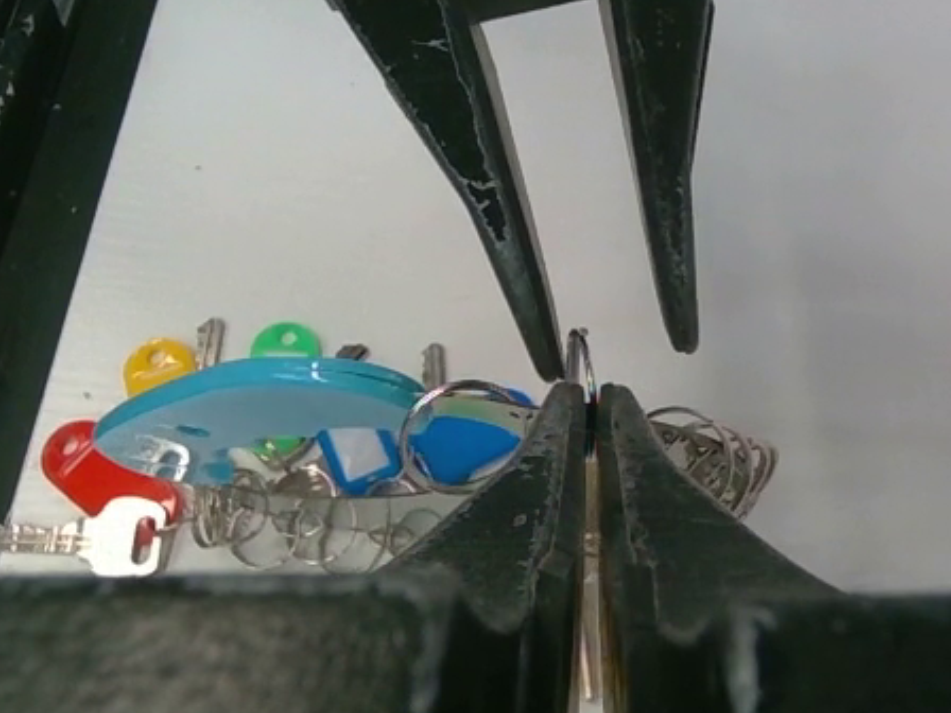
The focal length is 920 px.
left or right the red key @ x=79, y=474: left
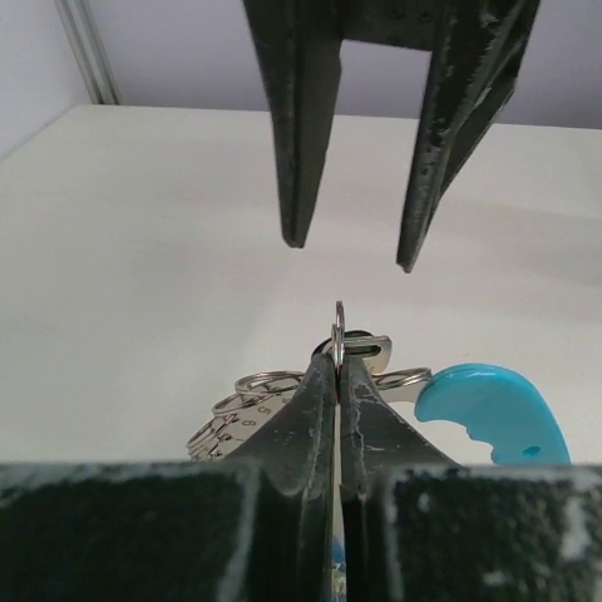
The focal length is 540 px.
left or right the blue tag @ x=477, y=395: right
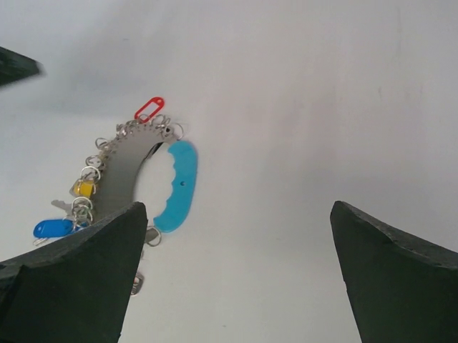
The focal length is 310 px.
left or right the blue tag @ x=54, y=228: left
